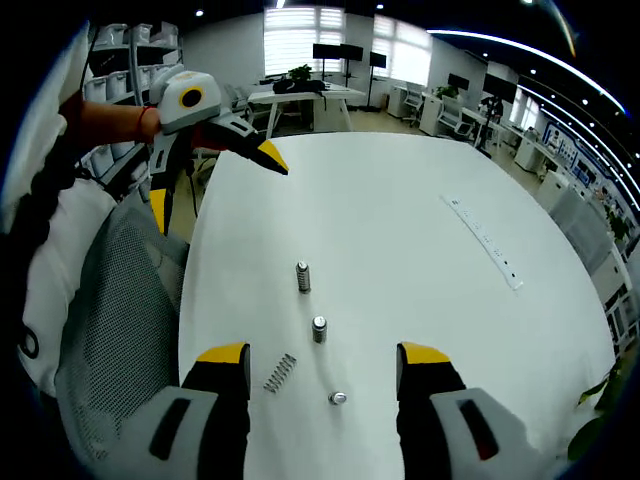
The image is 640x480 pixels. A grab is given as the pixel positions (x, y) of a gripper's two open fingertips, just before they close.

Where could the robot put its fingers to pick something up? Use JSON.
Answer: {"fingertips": [[285, 278], [322, 281]]}

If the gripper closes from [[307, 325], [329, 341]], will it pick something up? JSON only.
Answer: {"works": true}

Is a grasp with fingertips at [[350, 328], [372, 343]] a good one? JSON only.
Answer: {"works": false, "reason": "misses"}

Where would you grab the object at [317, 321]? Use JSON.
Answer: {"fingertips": [[303, 331], [335, 331]]}

